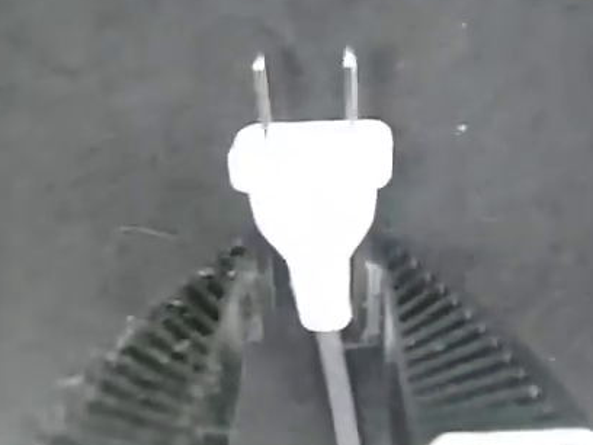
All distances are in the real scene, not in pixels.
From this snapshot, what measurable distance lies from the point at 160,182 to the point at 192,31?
0.03m

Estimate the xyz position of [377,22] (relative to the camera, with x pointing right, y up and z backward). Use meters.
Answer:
(0.012, 0.031, -0.098)

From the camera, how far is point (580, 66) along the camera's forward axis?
0.325 ft

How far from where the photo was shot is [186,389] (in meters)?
0.09

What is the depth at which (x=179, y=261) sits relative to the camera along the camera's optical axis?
0.12m

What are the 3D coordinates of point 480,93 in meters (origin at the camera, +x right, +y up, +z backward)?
(0.030, 0.021, -0.102)

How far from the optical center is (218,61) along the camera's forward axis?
0.10 m

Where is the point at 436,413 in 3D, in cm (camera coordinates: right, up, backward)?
(1.9, -2.5, -8.7)

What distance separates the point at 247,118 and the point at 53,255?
46 millimetres

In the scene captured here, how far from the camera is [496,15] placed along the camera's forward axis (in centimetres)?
9.6

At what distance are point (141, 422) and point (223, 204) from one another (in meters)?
0.04

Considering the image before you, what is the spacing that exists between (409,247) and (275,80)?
3.8 cm

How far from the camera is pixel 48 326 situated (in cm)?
13.4

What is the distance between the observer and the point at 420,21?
0.10m

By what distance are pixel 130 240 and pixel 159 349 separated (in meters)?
0.03

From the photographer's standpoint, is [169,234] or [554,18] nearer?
[554,18]

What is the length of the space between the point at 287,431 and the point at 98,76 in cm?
8.0

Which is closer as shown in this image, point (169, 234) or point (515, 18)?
point (515, 18)

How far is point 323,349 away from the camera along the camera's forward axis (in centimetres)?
12.9

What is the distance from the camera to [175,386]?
92 mm
